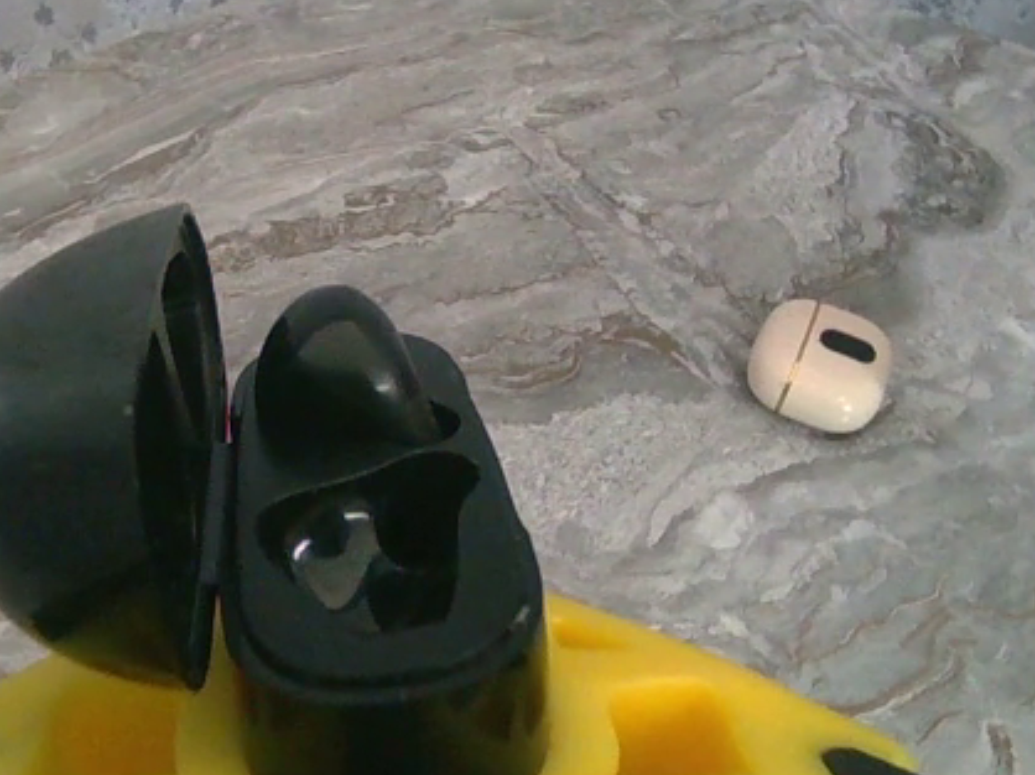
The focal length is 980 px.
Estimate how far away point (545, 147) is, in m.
0.478
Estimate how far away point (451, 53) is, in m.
0.556
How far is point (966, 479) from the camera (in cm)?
32.4
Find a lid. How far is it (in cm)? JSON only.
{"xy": [80, 456], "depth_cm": 5.5}
